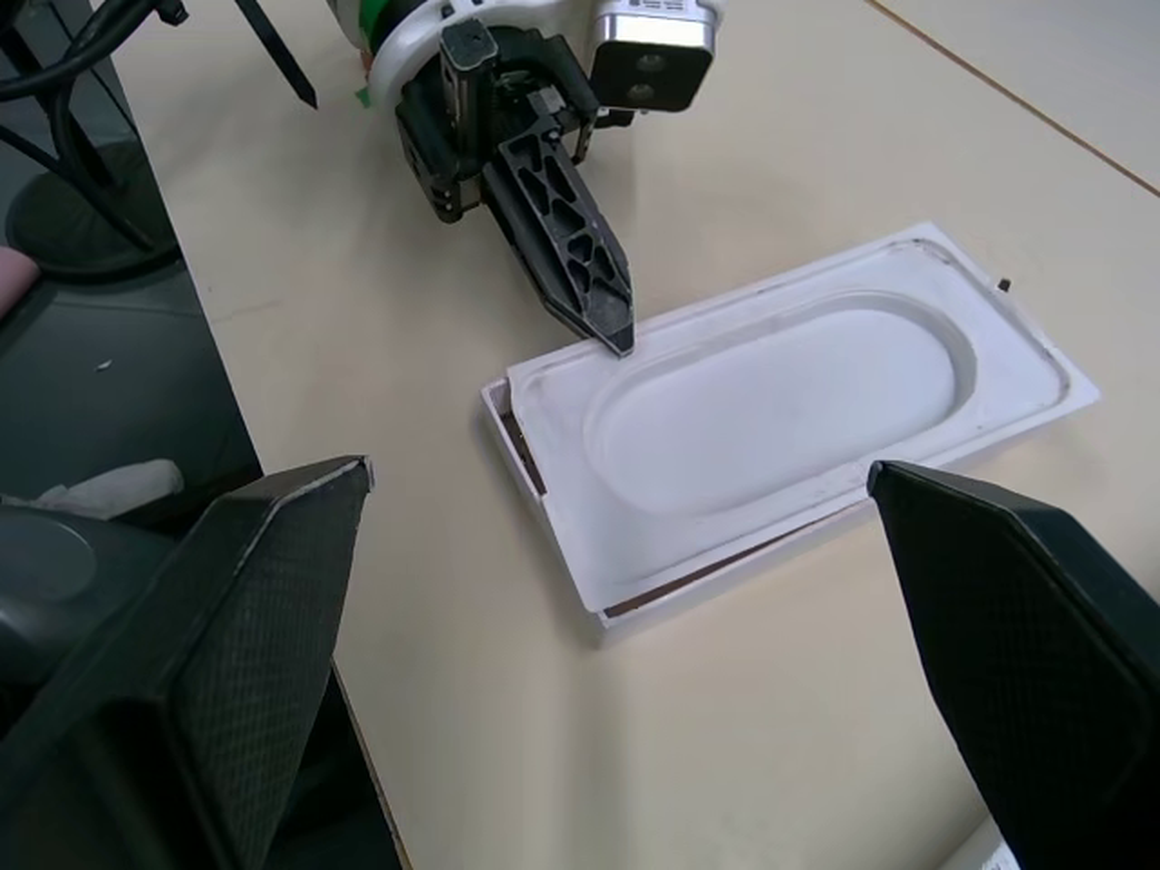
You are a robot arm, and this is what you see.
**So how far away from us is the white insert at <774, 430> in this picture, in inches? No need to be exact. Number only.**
9

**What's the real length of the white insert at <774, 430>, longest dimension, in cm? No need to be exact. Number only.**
17

